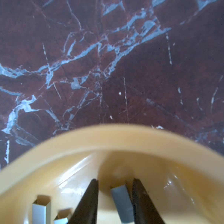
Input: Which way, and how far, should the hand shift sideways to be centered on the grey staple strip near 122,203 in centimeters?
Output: 0.8 centimeters to the right
